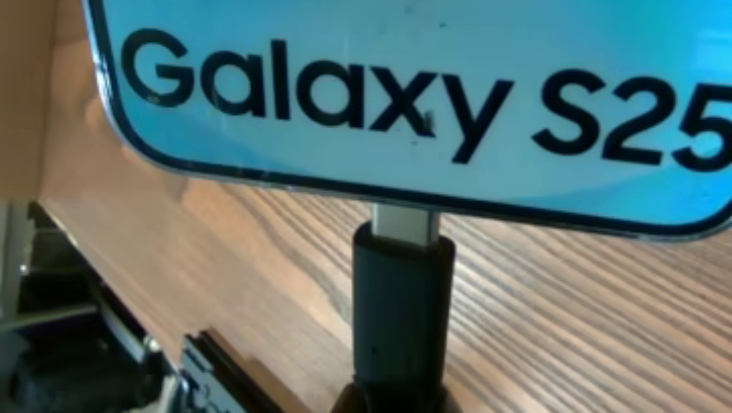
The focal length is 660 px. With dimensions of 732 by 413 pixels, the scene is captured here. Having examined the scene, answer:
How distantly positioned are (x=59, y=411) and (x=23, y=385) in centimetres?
17.5

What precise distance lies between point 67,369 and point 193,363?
1945 millimetres

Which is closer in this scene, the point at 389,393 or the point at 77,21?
the point at 389,393

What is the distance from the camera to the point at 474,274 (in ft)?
1.12

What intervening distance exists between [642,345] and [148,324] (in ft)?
1.53

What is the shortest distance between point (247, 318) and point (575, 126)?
0.46 m

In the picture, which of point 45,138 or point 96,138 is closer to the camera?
point 96,138

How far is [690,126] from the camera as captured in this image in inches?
2.38

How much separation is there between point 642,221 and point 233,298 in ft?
1.54

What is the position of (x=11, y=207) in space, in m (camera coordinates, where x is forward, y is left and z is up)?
(2.025, 1.066, 0.000)

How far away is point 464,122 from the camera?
6.6 cm

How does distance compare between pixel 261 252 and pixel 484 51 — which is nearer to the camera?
pixel 484 51

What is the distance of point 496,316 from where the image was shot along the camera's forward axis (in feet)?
1.10

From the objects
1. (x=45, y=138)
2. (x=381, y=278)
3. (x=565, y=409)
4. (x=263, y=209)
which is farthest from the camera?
(x=45, y=138)

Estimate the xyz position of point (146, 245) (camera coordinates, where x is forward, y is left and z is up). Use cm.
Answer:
(60.9, 19.8, -3.5)

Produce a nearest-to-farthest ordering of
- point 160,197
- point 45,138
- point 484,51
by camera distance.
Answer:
1. point 484,51
2. point 160,197
3. point 45,138

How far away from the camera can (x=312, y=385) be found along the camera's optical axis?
45.0 cm

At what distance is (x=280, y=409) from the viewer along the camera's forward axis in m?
0.48

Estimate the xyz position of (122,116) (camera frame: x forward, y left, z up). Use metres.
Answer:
(0.076, 0.028, 0.010)

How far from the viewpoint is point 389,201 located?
0.07 m

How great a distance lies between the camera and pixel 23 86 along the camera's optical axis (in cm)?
72.6

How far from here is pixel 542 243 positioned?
31.2 cm

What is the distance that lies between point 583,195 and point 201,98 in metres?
0.04
